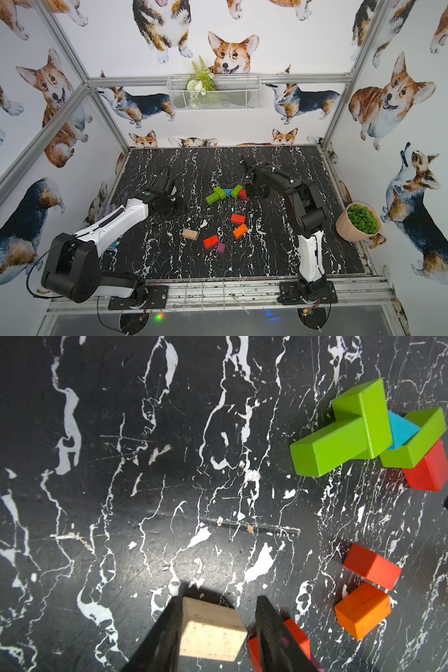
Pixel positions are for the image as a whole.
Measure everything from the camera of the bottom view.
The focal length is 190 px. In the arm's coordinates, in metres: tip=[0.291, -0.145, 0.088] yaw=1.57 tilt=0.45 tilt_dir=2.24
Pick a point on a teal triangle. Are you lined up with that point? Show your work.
Teal triangle: pixel (402, 430)
Spot straight below the gripper: (190, 546)
Offset right in the image: about 0.206 m
Offset up in the image: about 0.095 m
Image right, in the arm's axes = (cos(yaw), sin(yaw)) = (cos(1.57), sin(1.57)) = (0.001, 1.000)
Image up, in the arm's axes = (-sin(yaw), cos(yaw)) = (-1.000, 0.001)
Move = offset right * image right + offset up * image up = 0.206 * (0.001, 1.000) + 0.095 * (-1.000, 0.001) = (-0.095, 0.206) m
Goal = tip + move = (0.291, -0.145) + (-0.095, 0.206) = (0.196, 0.061) m
Distance to move = sqrt((-0.095)^2 + 0.206^2) = 0.227 m
Lined up (within 0.02 m)? 0.227 >= 0.02, so no
